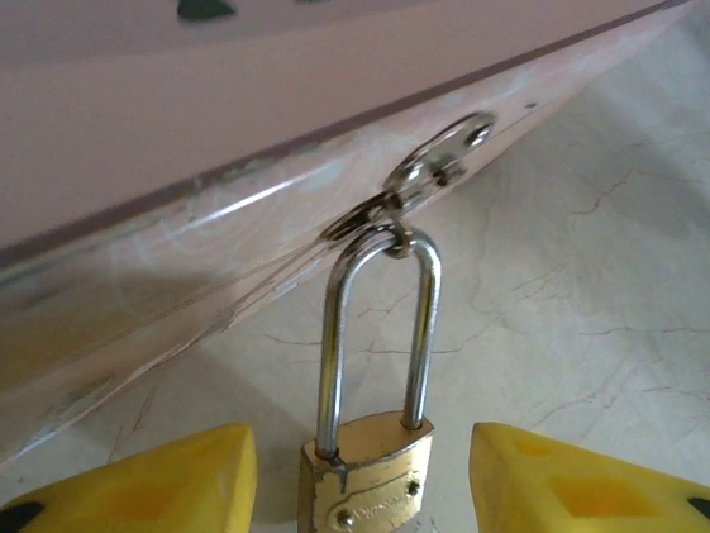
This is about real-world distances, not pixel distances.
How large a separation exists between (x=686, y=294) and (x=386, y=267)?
0.157m

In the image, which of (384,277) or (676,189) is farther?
(676,189)

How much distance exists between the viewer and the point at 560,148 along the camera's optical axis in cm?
22.3

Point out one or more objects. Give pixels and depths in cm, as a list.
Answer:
- metal hasp (434,167): 8.0 cm
- padlock (363,498): 10.3 cm

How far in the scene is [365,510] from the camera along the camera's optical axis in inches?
4.12

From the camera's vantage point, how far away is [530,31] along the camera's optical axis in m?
0.077

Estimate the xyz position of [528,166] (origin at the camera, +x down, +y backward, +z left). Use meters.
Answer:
(-0.042, -0.207, -0.073)

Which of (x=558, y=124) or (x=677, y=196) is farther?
(x=677, y=196)

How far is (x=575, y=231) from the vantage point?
0.670 feet

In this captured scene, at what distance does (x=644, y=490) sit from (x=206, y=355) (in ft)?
0.304

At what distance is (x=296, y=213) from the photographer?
62 millimetres

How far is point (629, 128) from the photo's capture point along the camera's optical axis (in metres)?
0.261

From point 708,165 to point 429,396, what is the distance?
0.830ft

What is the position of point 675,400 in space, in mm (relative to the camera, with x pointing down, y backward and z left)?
(52, -189, -124)

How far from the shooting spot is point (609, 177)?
0.762ft

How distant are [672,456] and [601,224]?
0.095m

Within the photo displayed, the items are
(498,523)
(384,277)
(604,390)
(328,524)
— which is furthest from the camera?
(604,390)

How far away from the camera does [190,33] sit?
4.9 centimetres
